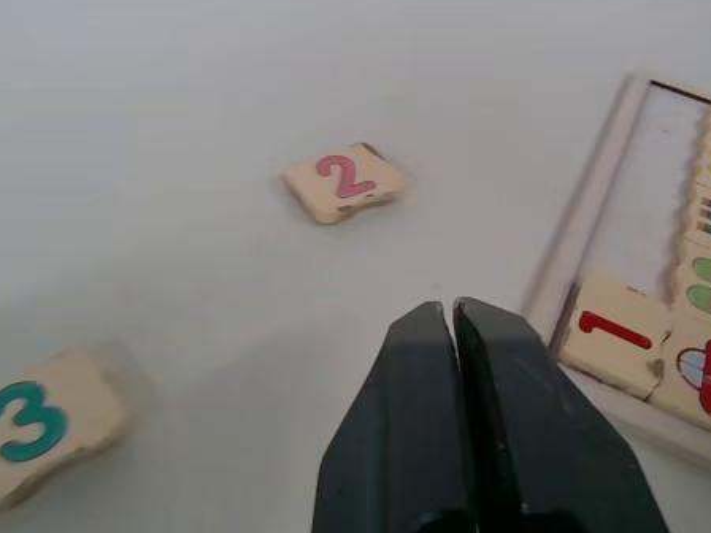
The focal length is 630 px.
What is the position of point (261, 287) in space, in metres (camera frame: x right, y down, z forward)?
(-0.026, 0.006, 0.178)

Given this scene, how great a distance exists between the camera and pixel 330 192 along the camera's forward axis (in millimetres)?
206

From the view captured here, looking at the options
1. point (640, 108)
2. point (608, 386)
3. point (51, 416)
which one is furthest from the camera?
point (640, 108)

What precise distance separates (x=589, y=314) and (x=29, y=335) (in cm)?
15.1

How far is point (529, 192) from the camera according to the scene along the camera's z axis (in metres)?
0.220

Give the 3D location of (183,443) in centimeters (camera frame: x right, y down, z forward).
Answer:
(-3.9, 4.0, 14.5)

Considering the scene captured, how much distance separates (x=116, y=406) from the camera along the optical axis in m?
0.148

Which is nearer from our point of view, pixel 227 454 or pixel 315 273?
pixel 227 454

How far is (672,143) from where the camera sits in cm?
25.0

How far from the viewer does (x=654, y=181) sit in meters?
0.230

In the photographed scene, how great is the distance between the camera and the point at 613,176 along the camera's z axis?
0.229m

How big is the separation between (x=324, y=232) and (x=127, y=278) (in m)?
0.058

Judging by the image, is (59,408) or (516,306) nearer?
(59,408)

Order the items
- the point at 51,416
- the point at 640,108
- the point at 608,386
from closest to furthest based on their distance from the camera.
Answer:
the point at 51,416 → the point at 608,386 → the point at 640,108

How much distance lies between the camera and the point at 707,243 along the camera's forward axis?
205 mm

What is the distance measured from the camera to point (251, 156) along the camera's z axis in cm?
21.7

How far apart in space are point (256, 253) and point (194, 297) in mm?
23

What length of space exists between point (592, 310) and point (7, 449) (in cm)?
15.3

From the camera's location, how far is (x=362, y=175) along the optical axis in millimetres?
213

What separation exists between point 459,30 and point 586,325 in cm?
18.0

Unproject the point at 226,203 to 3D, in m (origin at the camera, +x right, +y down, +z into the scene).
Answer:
(-0.041, -0.020, 0.200)

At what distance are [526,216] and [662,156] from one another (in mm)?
77

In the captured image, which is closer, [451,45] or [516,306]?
[516,306]
